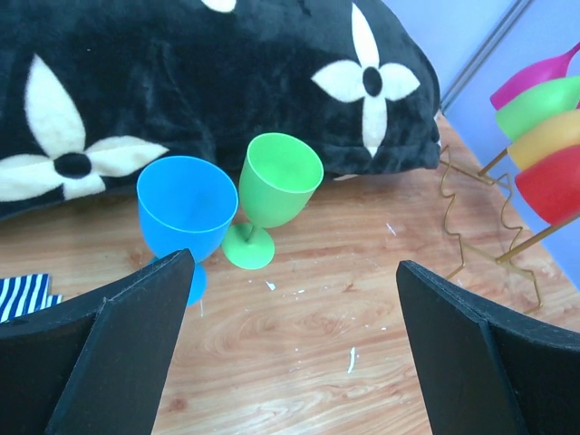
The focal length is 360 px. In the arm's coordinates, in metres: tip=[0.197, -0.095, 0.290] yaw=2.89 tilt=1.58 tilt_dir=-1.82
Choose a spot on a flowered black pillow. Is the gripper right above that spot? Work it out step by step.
Flowered black pillow: pixel (113, 86)
Where the gripper would land: (201, 408)
Error right in the image ≈ -0.152 m
Error up in the image ≈ 0.224 m
Image right, in the arm's axes = (cos(yaw), sin(yaw)) = (cos(2.89), sin(2.89)) = (-0.969, 0.249)
Image up, in the arm's axes = (-sin(yaw), cos(yaw)) = (-0.249, -0.969)
Move = error right * image right + error up * image up = -0.152 * (-0.969, 0.249) + 0.224 * (-0.249, -0.969) = (0.092, -0.255) m
Target = tip + move = (0.197, -0.095) + (0.092, -0.255) = (0.289, -0.350) m
Length of the move = sqrt(0.092^2 + (-0.255)^2) = 0.271 m
Lined up (within 0.02 m)? 0.271 >= 0.02, so no
